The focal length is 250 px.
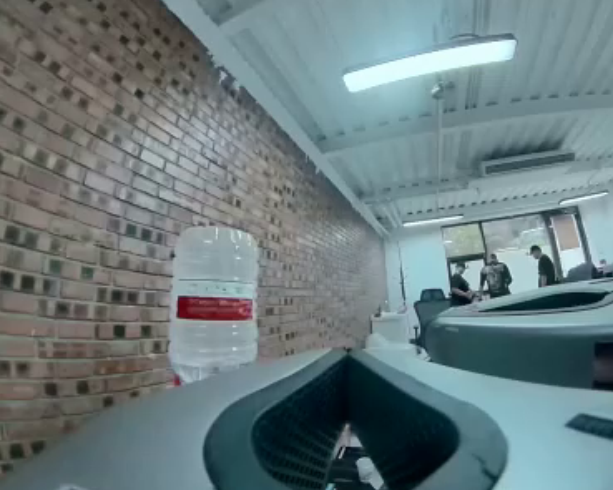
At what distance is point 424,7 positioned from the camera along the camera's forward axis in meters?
1.095

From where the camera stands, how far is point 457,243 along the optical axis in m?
4.171

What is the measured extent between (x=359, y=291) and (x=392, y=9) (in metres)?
3.081

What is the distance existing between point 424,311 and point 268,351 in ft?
7.506

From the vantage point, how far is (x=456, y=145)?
260.5 centimetres

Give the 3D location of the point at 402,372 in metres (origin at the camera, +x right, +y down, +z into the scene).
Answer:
(0.032, 0.046, 0.080)

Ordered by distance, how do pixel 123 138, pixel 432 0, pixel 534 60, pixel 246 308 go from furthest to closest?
pixel 534 60
pixel 432 0
pixel 123 138
pixel 246 308

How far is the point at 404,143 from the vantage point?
8.707ft

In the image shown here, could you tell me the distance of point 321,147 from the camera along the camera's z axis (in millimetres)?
2687

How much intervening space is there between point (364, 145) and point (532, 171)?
7.990ft

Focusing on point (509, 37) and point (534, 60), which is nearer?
point (509, 37)

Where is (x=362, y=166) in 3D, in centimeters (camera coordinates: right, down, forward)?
(75.1, -106.2, 322.8)

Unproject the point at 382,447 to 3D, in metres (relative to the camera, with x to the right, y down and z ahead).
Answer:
(0.025, 0.076, 0.078)

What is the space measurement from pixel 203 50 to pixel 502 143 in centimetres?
335.8

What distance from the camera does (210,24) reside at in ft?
3.777

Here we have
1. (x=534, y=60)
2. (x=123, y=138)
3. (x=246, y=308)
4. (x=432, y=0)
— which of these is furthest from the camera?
(x=534, y=60)

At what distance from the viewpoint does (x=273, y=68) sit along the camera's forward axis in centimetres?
174.5

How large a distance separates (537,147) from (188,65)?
399.2 cm

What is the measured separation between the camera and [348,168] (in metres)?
3.288

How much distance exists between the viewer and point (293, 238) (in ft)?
6.250

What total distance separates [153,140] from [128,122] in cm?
12.7

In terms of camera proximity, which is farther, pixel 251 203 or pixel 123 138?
pixel 251 203
